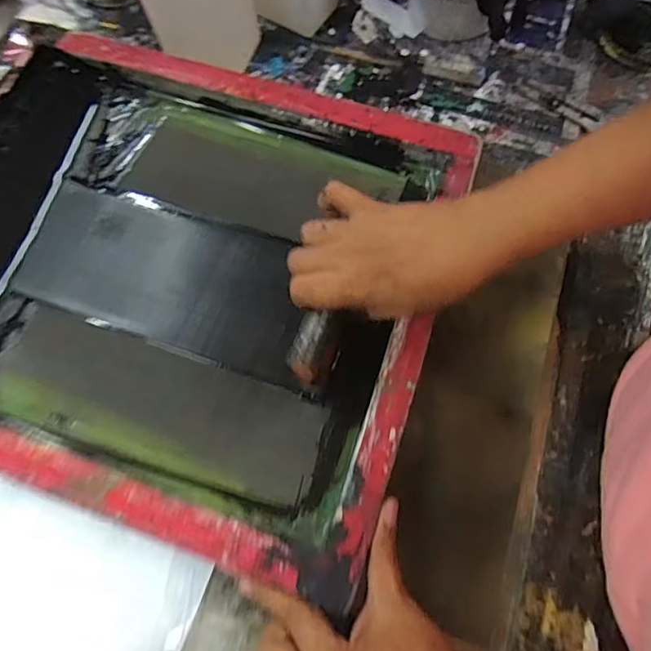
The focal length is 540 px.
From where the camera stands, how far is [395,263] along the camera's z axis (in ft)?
1.174

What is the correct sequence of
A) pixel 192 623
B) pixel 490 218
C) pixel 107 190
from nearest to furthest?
1. pixel 490 218
2. pixel 192 623
3. pixel 107 190

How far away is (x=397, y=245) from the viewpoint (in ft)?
1.181

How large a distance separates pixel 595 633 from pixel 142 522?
330 mm

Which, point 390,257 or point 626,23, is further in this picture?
point 626,23

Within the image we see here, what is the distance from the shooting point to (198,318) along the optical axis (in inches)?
19.00

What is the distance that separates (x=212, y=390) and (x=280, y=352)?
0.063 meters

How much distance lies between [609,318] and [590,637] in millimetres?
245

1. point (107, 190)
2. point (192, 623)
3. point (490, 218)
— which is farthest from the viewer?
point (107, 190)

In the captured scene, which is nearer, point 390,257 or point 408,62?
point 390,257

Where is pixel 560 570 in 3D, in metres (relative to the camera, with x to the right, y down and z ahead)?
(0.175, 0.178, 0.408)

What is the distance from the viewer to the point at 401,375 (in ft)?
1.388

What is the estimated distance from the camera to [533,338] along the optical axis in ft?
1.907

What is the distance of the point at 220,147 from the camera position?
54.2 cm

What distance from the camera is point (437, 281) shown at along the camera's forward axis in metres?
0.359

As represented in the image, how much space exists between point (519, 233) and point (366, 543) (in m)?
0.238

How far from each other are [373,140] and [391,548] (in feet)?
1.174

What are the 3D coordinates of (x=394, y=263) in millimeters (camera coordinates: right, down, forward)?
(48, -44, 358)

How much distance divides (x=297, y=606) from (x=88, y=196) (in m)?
0.407

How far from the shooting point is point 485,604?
23.55 inches

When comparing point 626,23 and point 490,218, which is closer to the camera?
point 490,218

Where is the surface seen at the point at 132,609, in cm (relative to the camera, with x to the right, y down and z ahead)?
(-13.7, 20.2, 42.5)

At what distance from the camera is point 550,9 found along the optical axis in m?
0.580
